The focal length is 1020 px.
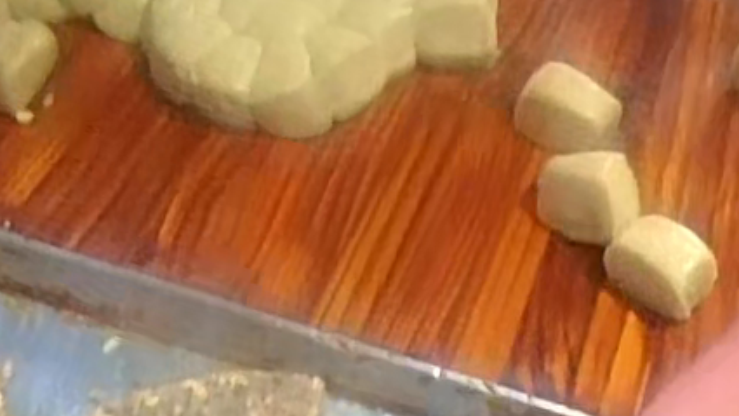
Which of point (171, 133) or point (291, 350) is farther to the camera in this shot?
point (171, 133)

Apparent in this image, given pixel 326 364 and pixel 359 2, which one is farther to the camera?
pixel 359 2

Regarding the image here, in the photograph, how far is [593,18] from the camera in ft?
2.730

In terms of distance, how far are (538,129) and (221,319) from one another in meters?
0.266

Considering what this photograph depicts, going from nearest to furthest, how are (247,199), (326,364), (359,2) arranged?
(326,364) < (247,199) < (359,2)

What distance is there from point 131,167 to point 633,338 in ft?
1.168

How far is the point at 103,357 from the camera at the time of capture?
26.09 inches

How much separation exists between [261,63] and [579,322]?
0.292 m

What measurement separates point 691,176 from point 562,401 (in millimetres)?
220

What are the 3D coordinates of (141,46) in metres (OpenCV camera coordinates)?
(-0.172, -0.123, 0.780)

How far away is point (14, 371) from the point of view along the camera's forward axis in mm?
659

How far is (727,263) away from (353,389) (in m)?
0.273

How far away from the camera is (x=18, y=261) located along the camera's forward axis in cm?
67.6

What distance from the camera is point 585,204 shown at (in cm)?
66.6

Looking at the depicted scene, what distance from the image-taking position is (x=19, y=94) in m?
0.740

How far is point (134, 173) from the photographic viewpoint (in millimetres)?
710

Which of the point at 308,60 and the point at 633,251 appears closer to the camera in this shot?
the point at 633,251

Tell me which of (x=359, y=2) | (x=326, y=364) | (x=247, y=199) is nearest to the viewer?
(x=326, y=364)

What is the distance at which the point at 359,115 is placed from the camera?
736mm

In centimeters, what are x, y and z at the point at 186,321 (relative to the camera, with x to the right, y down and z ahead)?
(-11.6, 7.2, 65.3)

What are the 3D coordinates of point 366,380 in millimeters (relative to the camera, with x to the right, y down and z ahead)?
(-2, 105, 624)

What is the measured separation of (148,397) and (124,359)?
0.089 meters

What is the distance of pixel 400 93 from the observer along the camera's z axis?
2.429 feet
